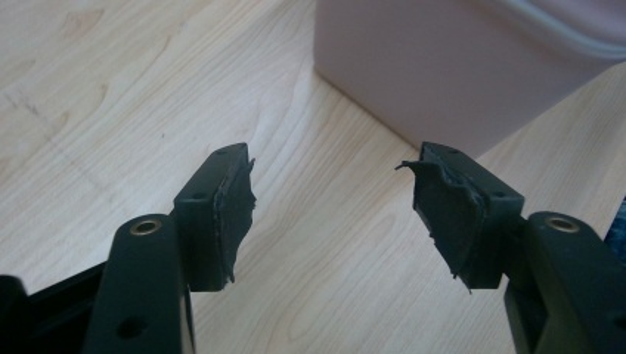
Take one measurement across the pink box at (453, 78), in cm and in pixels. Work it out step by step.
Physical size ≈ 16.1 cm
Endpoints: (325, 78), (592, 78)
Apparent size = 592 - 325 = 267 px
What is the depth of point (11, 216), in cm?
20.5
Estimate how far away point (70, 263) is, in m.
0.198
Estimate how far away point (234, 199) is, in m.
0.089
